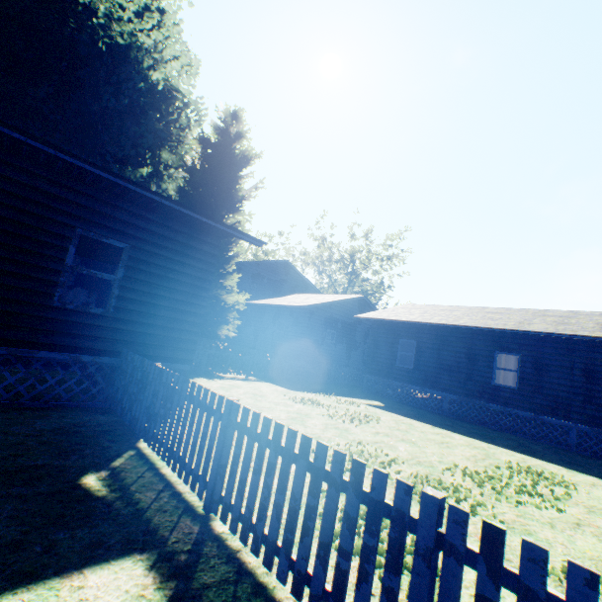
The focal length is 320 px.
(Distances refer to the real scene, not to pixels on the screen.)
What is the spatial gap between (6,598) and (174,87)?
22191 millimetres

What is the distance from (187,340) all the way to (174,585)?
5953mm

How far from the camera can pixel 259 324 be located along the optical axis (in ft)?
80.2

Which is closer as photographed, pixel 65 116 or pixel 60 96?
pixel 60 96

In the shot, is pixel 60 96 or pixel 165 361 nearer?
pixel 165 361

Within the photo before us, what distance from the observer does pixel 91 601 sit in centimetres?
232

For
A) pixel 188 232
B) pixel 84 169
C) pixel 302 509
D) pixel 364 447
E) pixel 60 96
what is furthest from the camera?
pixel 60 96

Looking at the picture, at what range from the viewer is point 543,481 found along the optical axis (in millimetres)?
7445

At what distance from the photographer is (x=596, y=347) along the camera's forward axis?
12.5 metres

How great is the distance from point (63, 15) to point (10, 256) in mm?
18664

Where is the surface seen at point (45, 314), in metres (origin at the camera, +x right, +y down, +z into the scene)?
(-4.89, 0.27, 6.15)

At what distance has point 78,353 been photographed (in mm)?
6529

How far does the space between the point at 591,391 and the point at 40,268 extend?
18.1 meters

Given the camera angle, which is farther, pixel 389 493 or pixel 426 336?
pixel 426 336

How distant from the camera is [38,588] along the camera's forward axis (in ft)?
7.70

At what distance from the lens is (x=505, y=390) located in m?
14.4

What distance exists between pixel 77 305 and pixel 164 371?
275 centimetres

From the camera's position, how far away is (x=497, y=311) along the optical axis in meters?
18.3

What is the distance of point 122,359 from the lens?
275 inches

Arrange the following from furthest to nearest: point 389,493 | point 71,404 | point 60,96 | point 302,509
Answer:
point 60,96, point 71,404, point 389,493, point 302,509

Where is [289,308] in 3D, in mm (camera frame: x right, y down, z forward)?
(-829, 568, 22439)

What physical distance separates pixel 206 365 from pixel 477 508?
465 inches

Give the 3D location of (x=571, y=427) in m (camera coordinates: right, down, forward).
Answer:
(10.88, 5.09, 12.50)
